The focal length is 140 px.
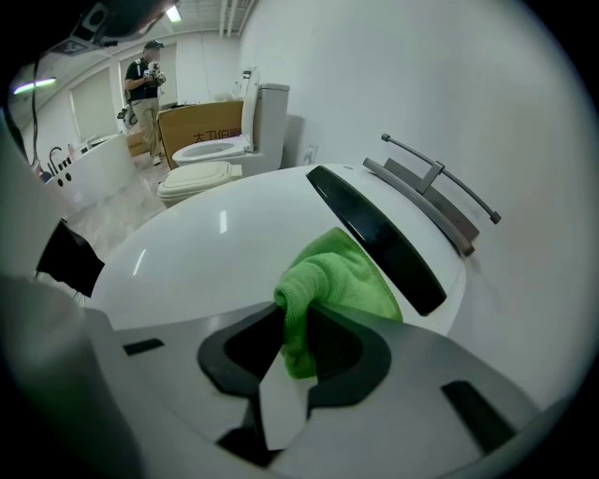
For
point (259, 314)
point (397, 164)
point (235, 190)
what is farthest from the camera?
point (397, 164)

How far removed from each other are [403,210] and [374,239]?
0.092m

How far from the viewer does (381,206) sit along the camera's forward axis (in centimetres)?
19.2

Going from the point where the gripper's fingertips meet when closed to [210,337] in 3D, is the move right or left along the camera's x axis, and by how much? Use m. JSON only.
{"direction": "left", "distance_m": 0.035}

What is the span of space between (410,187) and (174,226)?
420mm

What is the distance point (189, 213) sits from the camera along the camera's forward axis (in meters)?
0.205

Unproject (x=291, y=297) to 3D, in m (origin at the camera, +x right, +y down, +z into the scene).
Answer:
(-0.005, 0.044, 0.095)

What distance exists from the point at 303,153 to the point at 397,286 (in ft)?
2.407

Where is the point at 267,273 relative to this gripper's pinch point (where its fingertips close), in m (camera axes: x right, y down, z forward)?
(-0.027, -0.012, 0.040)

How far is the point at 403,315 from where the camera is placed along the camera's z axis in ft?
0.381

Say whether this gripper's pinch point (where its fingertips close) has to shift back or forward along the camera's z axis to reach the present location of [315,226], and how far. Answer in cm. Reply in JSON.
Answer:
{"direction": "forward", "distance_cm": 8.2}

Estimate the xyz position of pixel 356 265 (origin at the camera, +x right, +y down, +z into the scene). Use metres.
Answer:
(0.051, 0.027, 0.120)

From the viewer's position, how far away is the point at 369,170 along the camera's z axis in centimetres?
29.9

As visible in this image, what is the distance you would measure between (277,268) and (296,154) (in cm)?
77.4

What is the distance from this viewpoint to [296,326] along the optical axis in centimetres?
9.4

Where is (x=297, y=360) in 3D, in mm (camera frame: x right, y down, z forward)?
(-1, 104, 95)

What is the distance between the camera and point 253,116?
1.651 ft

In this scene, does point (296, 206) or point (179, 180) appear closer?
point (296, 206)

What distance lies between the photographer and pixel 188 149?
63.4cm

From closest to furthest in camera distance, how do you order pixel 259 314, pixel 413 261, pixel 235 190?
pixel 259 314 → pixel 413 261 → pixel 235 190

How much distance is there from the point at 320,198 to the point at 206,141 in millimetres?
988

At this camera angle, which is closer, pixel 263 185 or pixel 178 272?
pixel 178 272

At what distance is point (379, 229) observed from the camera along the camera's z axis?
167 millimetres

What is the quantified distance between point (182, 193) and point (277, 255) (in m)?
0.442

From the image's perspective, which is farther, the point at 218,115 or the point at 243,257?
the point at 218,115

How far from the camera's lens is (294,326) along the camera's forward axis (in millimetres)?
93

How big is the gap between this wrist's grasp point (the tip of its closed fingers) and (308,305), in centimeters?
1.7
